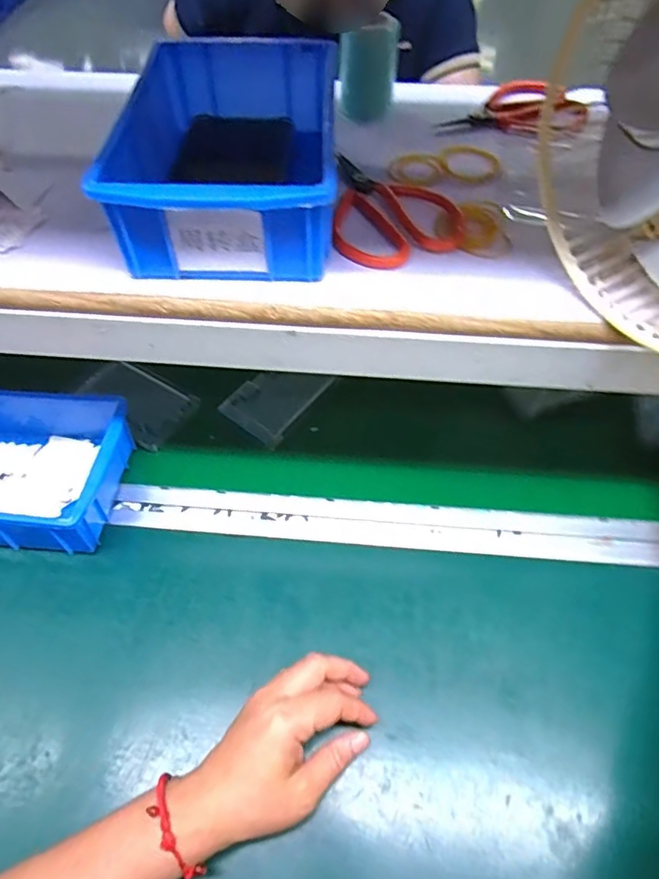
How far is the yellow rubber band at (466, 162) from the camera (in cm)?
41.8
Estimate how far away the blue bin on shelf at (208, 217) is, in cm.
36.8
